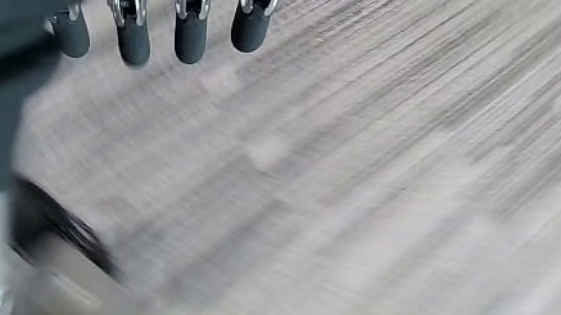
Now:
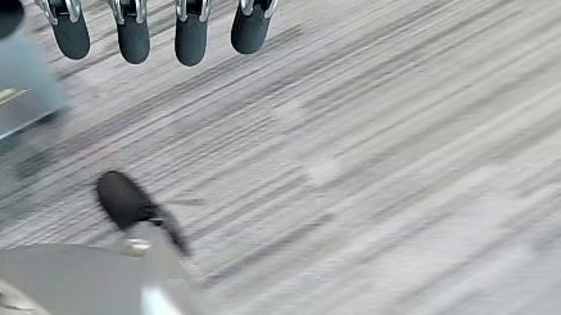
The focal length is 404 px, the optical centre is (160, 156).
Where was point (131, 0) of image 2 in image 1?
on the gripper
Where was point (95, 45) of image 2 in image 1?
out of view
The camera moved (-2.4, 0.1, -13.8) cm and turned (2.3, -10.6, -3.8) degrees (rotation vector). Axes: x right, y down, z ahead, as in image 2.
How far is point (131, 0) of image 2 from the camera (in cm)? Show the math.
Same point in image 1: it moves with the camera, so can't triangulate
Depth ≈ 15.7 cm
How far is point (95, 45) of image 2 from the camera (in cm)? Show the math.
Same point in image 1: out of view, so can't triangulate
Depth ≈ 63.3 cm
